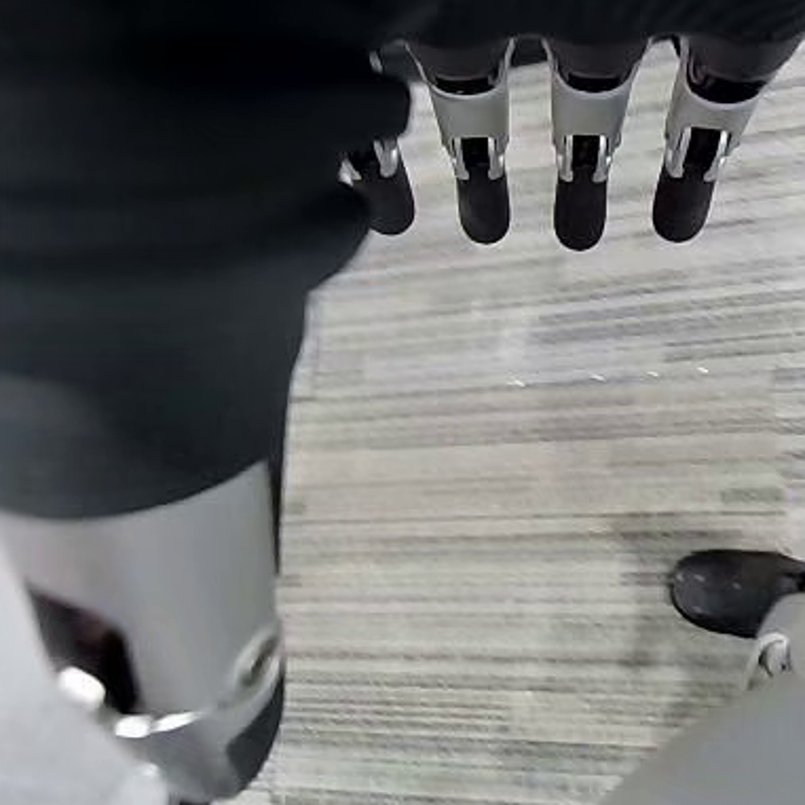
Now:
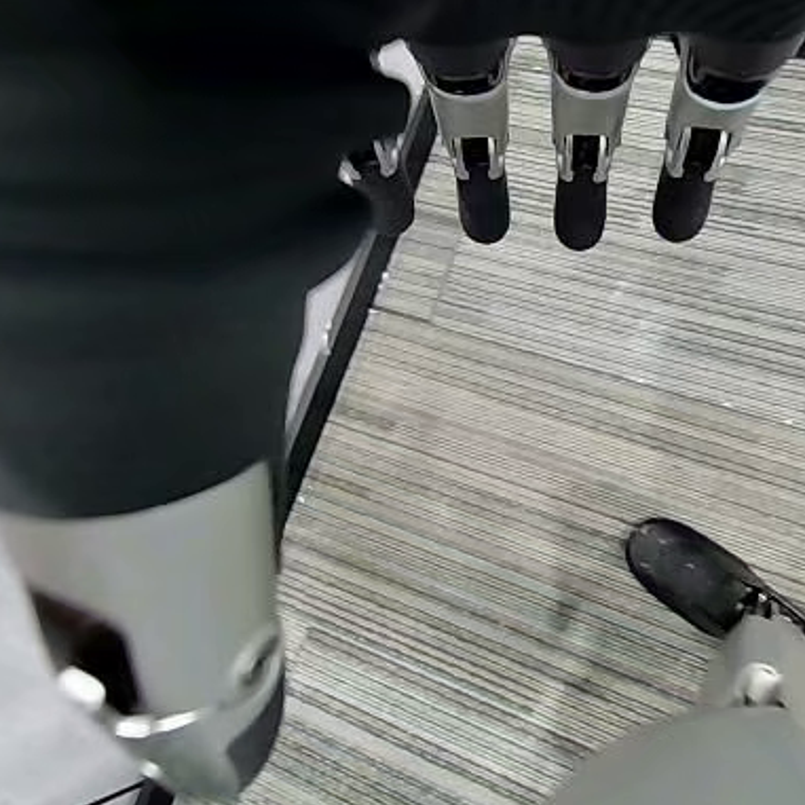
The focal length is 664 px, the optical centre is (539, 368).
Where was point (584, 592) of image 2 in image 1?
[526, 596]
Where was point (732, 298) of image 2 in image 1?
[575, 284]
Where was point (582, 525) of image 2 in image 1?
[504, 534]
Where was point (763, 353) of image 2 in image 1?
[616, 322]
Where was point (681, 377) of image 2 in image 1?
[552, 367]
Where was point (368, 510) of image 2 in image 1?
[302, 595]
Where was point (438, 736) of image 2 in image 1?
[429, 789]
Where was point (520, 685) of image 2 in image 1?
[490, 708]
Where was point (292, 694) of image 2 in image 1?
[279, 801]
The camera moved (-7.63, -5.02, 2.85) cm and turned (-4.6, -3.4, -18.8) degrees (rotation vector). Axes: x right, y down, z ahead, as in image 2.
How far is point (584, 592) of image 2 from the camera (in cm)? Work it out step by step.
Same point in image 1: (526, 596)
Lens distortion: small
Corrected for the turn = (526, 596) rotated by (4.6, 3.4, 18.8) degrees = (502, 529)
Shift in x = 502 - 584 = -82 px
Pixels from centre = 502 - 539 = -37 px
Depth = (focal length * move right - pixels from centre * move ahead) / shift = (664 * (-7.63) - (-37) * 2.85) / (-82) = (-5066.32 - (-105.45)) / (-82) = -4960.87 / (-82) = 60.5 cm
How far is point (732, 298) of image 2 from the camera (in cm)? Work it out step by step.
Same point in image 1: (575, 284)
Lens distortion: small
Corrected for the turn = (575, 284) rotated by (4.6, 3.4, 18.8) degrees = (649, 252)
Shift in x = 649 - 732 = -83 px
Pixels from centre = 649 - 539 = 110 px
Depth = (focal length * move right - pixels from centre * move ahead) / shift = (664 * (-7.63) - 110 * 2.85) / (-83) = (-5066.32 - 313.5) / (-83) = -5379.82 / (-83) = 64.8 cm
